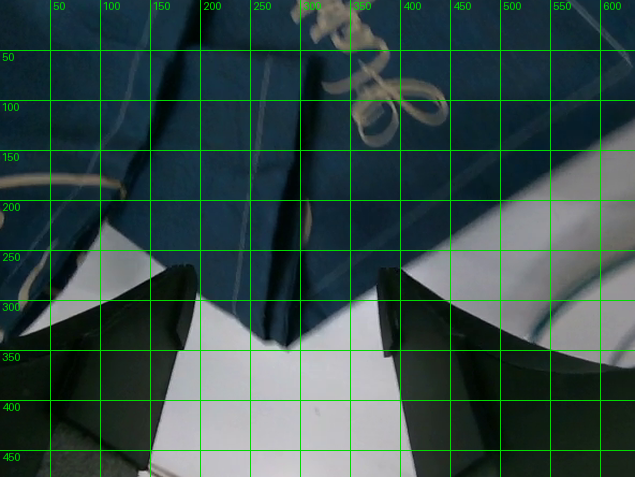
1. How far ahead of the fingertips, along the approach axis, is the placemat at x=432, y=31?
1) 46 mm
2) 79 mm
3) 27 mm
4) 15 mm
2
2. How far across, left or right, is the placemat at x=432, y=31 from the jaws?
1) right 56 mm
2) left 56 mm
1
